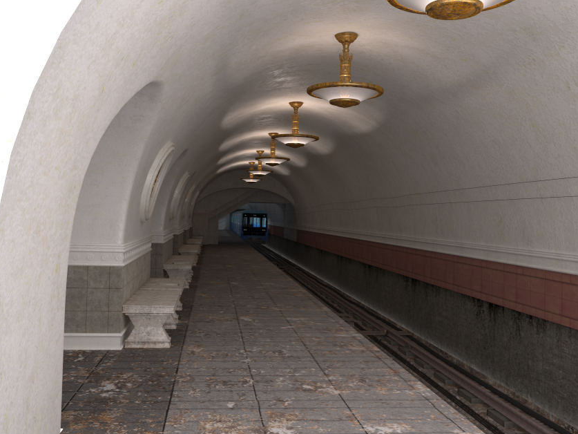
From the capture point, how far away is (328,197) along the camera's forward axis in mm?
22911

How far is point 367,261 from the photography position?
59.2ft

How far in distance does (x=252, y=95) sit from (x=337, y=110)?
2563mm

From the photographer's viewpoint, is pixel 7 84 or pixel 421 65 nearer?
pixel 7 84

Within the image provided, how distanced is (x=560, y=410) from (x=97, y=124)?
7054mm

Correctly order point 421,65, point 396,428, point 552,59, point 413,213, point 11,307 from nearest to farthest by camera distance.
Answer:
point 11,307
point 396,428
point 552,59
point 421,65
point 413,213

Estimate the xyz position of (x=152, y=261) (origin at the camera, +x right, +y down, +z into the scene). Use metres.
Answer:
(-2.93, 0.95, 13.11)

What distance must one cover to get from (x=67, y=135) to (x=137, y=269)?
16.7ft

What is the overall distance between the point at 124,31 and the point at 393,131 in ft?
29.3

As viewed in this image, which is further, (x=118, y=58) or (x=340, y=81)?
(x=340, y=81)

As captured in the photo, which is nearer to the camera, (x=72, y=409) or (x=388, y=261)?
(x=72, y=409)

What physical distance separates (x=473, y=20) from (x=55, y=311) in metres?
5.23

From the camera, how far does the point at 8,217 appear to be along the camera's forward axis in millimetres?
3034

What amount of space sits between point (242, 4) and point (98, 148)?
2.43 meters

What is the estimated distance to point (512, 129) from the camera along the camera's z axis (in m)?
8.31

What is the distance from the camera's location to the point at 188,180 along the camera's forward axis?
60.8 ft

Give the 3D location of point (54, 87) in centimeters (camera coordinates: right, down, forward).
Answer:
(-122, -68, 317)

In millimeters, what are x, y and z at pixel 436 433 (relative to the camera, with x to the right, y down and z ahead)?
(1112, 1628, 4659)

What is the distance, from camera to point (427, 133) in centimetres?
1087

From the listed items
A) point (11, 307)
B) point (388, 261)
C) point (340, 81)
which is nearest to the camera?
point (11, 307)

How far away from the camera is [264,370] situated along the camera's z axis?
6417 millimetres

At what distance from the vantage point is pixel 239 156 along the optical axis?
23635 mm

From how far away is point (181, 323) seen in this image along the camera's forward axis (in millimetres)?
8982
